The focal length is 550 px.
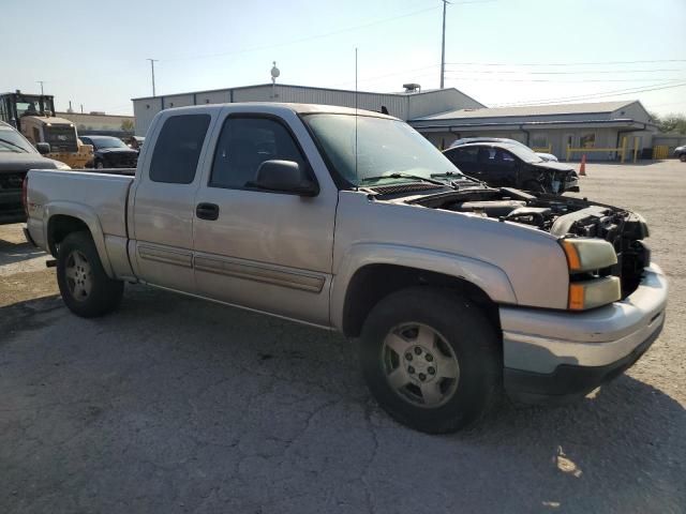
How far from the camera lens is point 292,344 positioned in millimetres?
4621

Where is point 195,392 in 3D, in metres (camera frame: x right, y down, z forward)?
(-1.00, 0.92, 3.75)

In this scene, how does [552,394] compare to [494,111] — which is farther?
[494,111]

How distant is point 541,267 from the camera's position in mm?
2736

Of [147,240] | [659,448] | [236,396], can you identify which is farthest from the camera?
[147,240]

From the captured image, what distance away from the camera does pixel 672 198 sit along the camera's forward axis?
48.7ft

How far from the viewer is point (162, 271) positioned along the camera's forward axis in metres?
4.46

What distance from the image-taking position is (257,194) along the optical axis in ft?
12.4

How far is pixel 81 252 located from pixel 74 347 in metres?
0.96

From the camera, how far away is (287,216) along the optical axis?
3.60 meters

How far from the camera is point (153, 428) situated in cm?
327

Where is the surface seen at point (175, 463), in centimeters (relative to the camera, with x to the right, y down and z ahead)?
(-89, 109, 293)

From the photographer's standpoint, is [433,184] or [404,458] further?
[433,184]

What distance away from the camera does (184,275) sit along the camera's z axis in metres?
4.30

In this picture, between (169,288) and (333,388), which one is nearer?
(333,388)

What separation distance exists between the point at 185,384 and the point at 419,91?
53.5 meters

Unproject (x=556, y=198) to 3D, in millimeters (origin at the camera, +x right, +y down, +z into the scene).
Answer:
(1644, -449, 4258)

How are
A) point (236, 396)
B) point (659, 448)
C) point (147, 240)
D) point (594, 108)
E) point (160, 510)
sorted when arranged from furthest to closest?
point (594, 108)
point (147, 240)
point (236, 396)
point (659, 448)
point (160, 510)

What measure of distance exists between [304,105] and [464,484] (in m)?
2.70

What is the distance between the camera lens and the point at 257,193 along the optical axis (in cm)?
379

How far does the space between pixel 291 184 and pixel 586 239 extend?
1.69 metres

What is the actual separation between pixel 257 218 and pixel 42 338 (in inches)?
95.6

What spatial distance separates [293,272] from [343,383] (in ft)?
2.94
